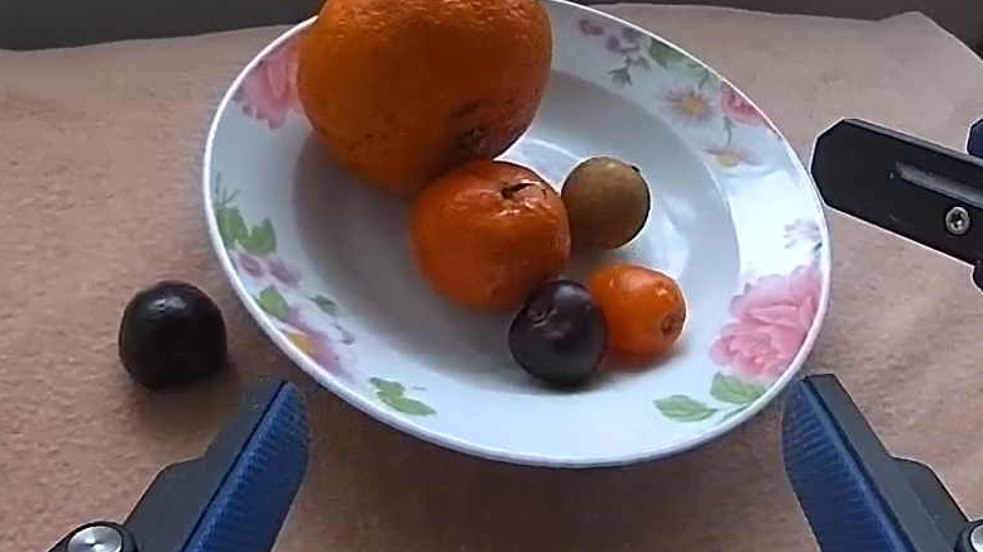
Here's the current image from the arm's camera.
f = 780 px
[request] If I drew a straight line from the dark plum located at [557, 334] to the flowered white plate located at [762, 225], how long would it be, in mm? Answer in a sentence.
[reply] A straight line from the dark plum located at [557, 334] to the flowered white plate located at [762, 225] would be 83 millimetres long.
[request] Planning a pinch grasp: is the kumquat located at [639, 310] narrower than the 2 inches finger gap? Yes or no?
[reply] Yes.
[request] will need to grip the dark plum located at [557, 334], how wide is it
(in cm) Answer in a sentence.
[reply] The dark plum located at [557, 334] measures 2.4 centimetres across.
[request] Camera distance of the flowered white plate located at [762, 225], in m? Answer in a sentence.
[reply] Seen from the camera, the flowered white plate located at [762, 225] lies at a depth of 0.232 metres.
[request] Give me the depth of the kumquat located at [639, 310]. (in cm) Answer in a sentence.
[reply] Measured from the camera, the kumquat located at [639, 310] is 19.6 centimetres away.
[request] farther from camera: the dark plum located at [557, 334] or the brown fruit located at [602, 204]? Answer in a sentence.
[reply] Of the two, the dark plum located at [557, 334] and the brown fruit located at [602, 204], the farther is the brown fruit.
